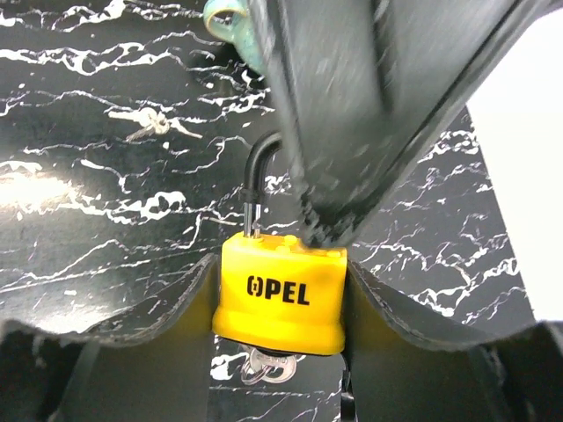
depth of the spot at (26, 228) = 11.4 inches
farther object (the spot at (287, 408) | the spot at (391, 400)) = the spot at (287, 408)
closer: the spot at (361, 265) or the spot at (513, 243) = the spot at (361, 265)
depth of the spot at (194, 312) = 4.0 inches
